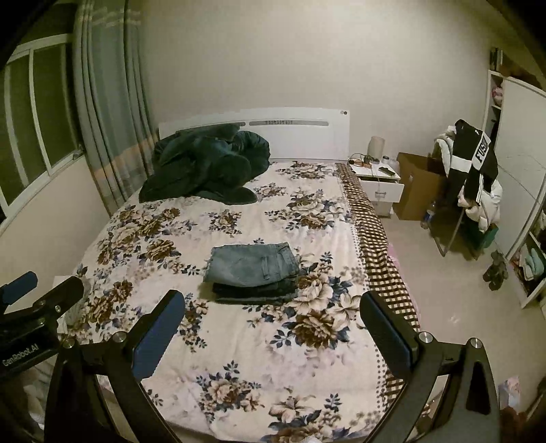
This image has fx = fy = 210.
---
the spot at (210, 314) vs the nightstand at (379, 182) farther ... the nightstand at (379, 182)
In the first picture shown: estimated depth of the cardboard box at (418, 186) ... 1522 millimetres
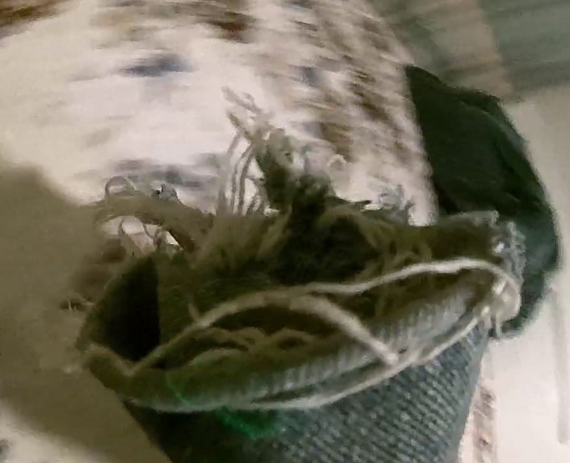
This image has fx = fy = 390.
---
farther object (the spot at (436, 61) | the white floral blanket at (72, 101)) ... the spot at (436, 61)
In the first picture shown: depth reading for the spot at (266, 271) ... 693 millimetres
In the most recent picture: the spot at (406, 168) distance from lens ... 967 millimetres
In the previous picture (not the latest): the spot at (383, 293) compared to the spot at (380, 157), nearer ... the spot at (383, 293)
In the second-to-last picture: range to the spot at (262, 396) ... 490 millimetres
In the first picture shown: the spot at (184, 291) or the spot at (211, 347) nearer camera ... the spot at (211, 347)
